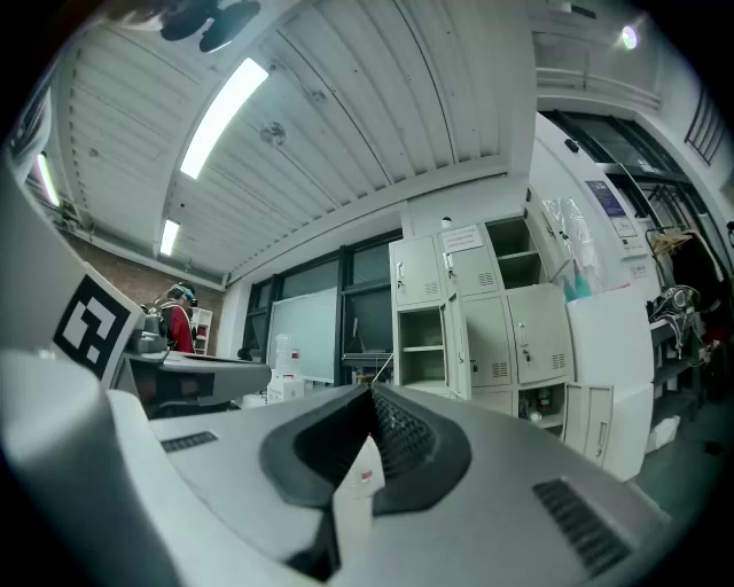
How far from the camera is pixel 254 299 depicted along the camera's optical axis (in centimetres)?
339.4

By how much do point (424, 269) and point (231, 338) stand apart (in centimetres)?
382.1

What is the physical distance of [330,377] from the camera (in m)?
1.930

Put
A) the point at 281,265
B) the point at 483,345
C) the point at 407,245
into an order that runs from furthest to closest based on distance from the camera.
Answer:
the point at 281,265 > the point at 407,245 > the point at 483,345

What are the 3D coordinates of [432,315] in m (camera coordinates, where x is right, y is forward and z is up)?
(0.479, 1.252, -0.155)

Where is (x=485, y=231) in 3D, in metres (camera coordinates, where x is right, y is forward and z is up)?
(0.661, 0.842, 0.365)

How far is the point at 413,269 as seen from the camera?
999 mm

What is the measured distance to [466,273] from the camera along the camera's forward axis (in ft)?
2.762

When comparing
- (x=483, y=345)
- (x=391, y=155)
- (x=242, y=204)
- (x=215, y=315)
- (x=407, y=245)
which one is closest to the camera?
(x=483, y=345)

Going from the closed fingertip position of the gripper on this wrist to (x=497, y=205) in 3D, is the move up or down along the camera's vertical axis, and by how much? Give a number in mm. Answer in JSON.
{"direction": "up", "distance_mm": 869}

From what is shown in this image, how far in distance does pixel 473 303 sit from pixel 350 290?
148.4cm

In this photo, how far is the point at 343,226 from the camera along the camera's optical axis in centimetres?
210.6

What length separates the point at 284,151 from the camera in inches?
51.34

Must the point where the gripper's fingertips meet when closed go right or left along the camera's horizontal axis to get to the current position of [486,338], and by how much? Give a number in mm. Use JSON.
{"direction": "right", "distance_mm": 560}

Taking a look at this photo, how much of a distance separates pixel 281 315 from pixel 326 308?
103.4cm

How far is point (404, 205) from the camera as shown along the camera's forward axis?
173.2 centimetres

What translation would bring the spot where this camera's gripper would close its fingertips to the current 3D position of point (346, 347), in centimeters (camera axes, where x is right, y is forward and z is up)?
(-25.0, 182.7, -55.5)

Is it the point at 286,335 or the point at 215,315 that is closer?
the point at 286,335

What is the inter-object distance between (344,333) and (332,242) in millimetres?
1249

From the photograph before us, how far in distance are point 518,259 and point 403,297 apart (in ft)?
2.324

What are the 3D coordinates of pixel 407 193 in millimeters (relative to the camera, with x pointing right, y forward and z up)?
(414, 1684, 1102)

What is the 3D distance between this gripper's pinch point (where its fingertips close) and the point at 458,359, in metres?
0.671

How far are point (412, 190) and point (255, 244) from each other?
8.831ft

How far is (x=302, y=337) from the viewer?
2.358 meters

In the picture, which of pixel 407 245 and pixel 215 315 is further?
pixel 215 315

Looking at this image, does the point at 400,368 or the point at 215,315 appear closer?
the point at 400,368

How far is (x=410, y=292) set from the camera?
96.9cm
